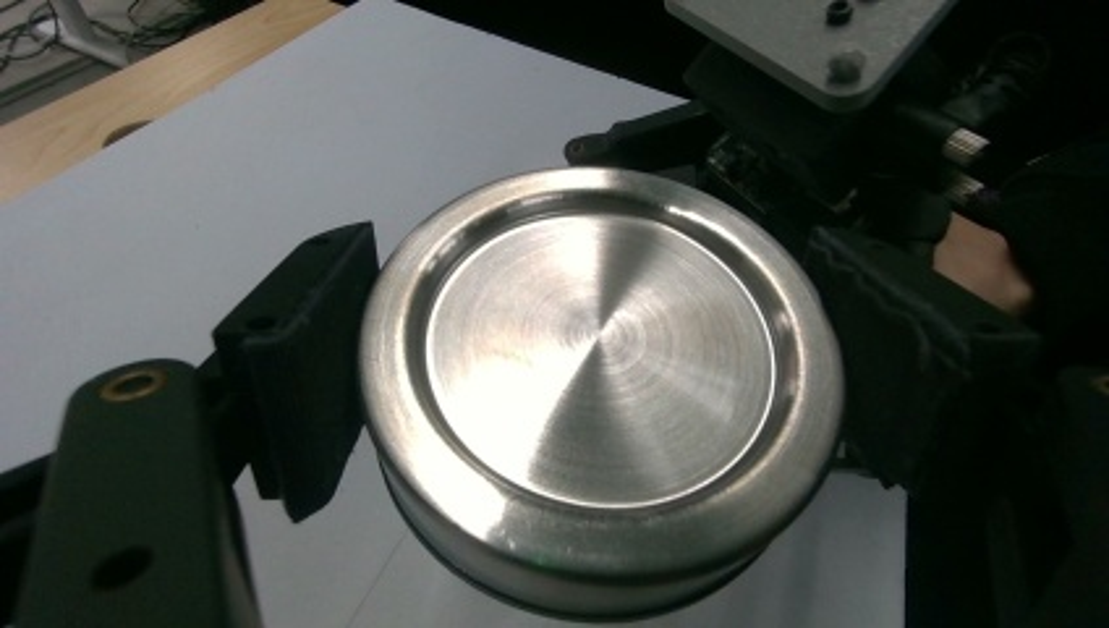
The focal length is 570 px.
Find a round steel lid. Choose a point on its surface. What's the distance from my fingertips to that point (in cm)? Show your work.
Where the fingertips would meet: at (579, 289), depth ≈ 10.8 cm
Round steel lid: at (602, 385), depth ≈ 7.9 cm
Forward = object depth - fingertip depth = 7.9 - 10.8 = -2.9 cm
Right of the fingertips ≈ 0.2 cm
Down from the fingertips ≈ 1.5 cm
Total distance = √(forward² + right² + down²) = √((-2.9)² + 0.2² + 1.5²) = 3.3 cm
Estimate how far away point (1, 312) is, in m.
0.271
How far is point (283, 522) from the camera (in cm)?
23.0
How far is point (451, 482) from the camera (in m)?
0.069
